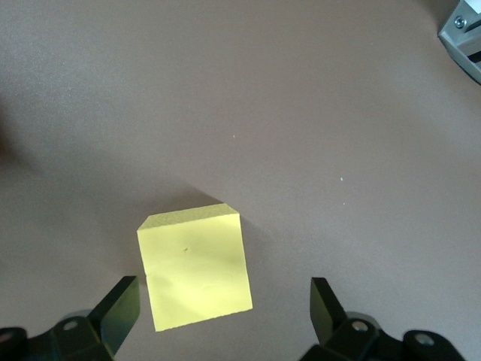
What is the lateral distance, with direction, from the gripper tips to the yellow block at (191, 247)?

From here, 0.8 inches to the left.

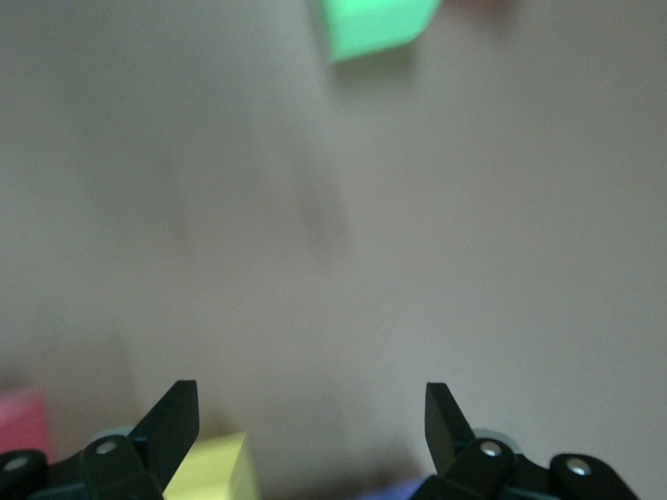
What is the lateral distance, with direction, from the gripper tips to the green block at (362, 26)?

From here, 1.0 inches to the right.

